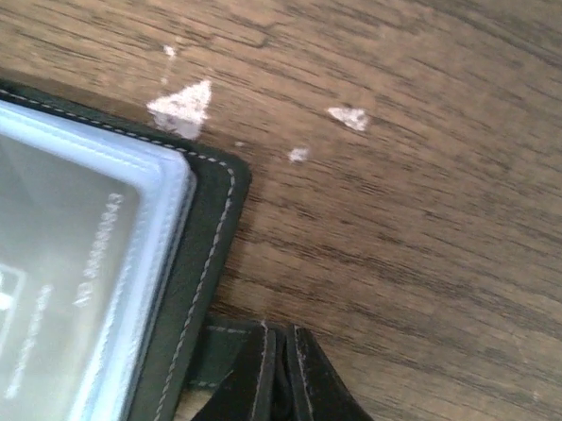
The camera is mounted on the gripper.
The range from the camera to point column 51, row 219 is 7.9cm.
The range from the camera to point column 446, row 302 is 10.0cm.
The range from the camera to point column 115, row 69 is 9.1cm.
The range from the camera to point column 280, row 70 is 9.3cm.
